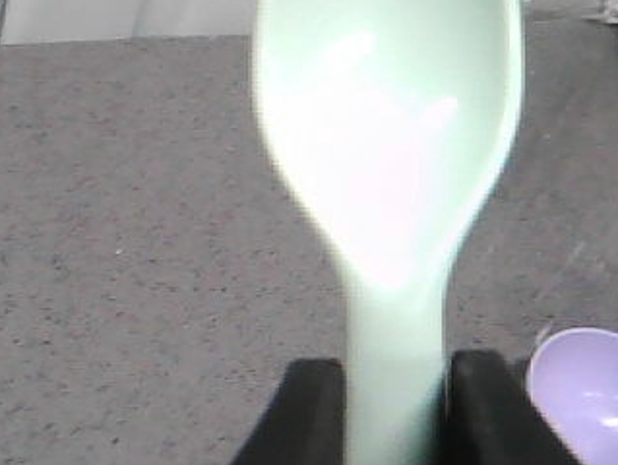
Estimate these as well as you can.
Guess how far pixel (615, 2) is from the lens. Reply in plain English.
It's about 1031 millimetres away.
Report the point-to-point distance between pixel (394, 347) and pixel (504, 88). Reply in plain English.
approx 45 millimetres
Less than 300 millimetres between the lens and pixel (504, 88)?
Yes.
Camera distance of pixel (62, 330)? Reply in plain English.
Around 546 millimetres.
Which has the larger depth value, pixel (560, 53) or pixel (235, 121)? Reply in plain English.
My answer is pixel (560, 53).
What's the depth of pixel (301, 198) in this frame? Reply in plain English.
Close to 135 millimetres.
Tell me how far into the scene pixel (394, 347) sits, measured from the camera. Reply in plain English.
119 millimetres.
